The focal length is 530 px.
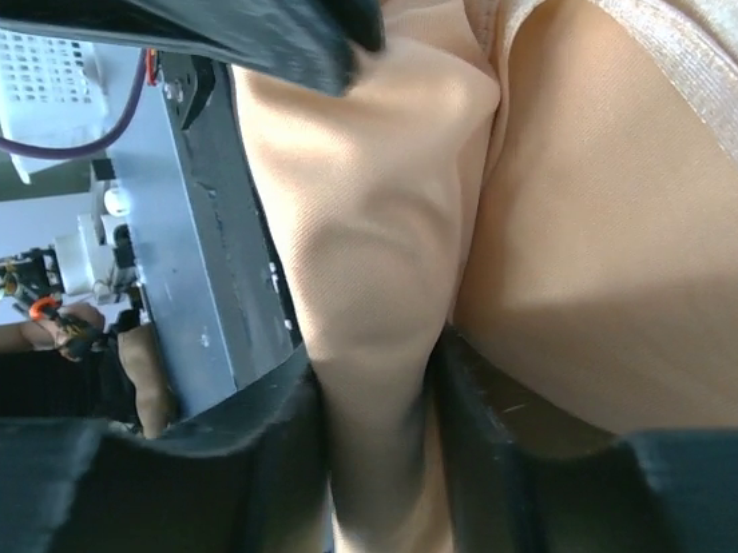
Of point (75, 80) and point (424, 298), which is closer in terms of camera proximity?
point (424, 298)

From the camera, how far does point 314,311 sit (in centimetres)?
10.7

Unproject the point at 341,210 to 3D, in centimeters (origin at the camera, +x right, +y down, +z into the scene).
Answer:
(-0.5, -1.3, 10.3)

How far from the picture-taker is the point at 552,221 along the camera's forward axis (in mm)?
118

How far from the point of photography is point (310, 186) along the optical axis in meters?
0.104

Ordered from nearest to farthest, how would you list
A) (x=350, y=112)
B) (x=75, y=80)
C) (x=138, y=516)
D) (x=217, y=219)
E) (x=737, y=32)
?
(x=138, y=516) < (x=737, y=32) < (x=350, y=112) < (x=217, y=219) < (x=75, y=80)

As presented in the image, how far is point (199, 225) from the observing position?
358 mm

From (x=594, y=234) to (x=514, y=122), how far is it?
1.29 inches

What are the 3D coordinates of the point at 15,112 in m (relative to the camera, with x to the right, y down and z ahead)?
(-0.374, -0.174, 0.562)

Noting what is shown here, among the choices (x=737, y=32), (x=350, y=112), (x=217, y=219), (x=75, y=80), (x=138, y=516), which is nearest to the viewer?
(x=138, y=516)

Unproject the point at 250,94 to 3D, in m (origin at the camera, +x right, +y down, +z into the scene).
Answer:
(-0.025, -0.038, 0.110)

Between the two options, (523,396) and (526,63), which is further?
(526,63)

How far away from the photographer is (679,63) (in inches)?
3.40

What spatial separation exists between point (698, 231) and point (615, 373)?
0.036m

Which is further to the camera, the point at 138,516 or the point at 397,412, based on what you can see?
the point at 397,412

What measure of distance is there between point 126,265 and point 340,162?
671 mm

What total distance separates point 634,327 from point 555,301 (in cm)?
2.0

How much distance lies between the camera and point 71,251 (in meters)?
0.895

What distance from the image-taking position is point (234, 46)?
0.339 feet

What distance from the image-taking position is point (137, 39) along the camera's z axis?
0.109m

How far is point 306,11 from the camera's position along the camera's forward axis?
87 millimetres

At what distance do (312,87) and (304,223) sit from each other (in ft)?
0.086

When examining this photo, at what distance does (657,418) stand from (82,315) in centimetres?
99.5
